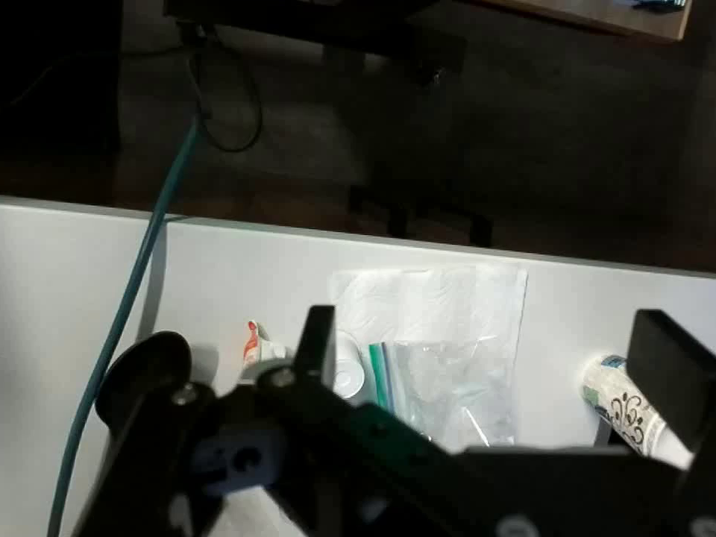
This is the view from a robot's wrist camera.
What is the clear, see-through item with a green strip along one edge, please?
It is a clear plastic zip bag.
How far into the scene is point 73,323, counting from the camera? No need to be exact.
17 in.
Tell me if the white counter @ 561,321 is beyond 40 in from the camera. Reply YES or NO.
NO.
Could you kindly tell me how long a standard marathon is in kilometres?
About 42.2 kilometres
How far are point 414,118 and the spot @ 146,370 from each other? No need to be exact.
39 in.
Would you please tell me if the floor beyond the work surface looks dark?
Yes, the floor beyond the work surface looks dark.
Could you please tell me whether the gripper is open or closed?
The gripper is open, with its two black fingers spread apart.
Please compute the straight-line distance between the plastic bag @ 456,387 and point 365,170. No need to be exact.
32 in.
